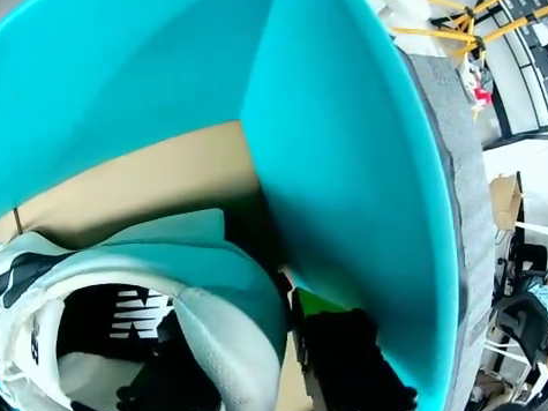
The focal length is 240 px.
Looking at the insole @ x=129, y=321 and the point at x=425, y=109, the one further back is the point at x=425, y=109.
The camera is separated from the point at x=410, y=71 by 0.210 metres.
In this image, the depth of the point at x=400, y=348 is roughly 0.064 metres.
